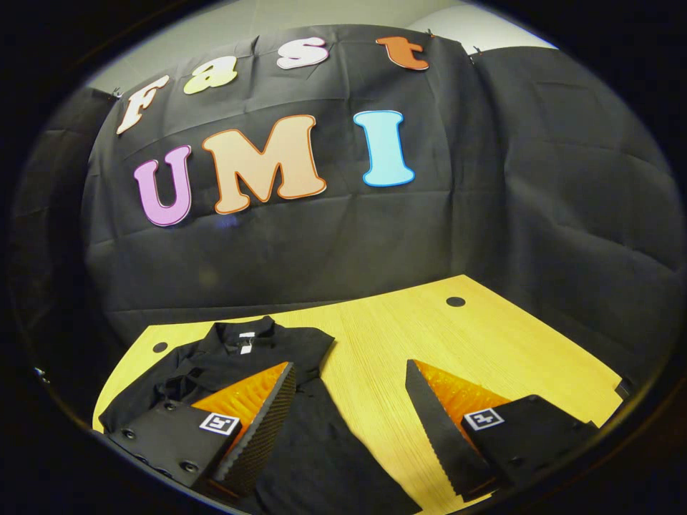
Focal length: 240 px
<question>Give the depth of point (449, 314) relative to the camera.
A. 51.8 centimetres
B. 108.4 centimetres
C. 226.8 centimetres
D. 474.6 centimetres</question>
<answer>A</answer>
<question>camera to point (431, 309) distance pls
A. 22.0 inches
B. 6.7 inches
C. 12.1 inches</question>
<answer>A</answer>
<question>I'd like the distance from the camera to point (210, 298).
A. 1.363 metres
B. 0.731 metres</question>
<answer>B</answer>
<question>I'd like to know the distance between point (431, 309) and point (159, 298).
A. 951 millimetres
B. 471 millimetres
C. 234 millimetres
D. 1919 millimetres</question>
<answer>A</answer>
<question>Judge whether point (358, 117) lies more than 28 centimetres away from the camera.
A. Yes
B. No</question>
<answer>A</answer>
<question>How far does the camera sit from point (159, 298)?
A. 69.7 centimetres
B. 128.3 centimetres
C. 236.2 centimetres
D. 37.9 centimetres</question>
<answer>A</answer>
